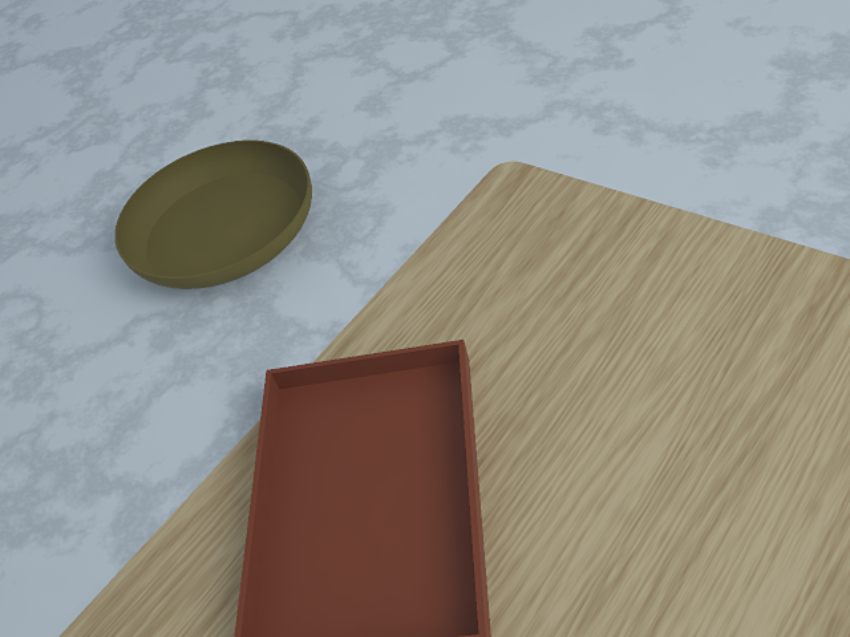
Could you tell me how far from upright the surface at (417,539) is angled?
About 90°
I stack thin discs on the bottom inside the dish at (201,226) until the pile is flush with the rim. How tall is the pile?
About 2.1 centimetres
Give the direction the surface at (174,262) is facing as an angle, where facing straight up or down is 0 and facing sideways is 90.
About 0°
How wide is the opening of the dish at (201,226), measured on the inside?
About 13.7 centimetres
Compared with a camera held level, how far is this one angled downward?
About 47°
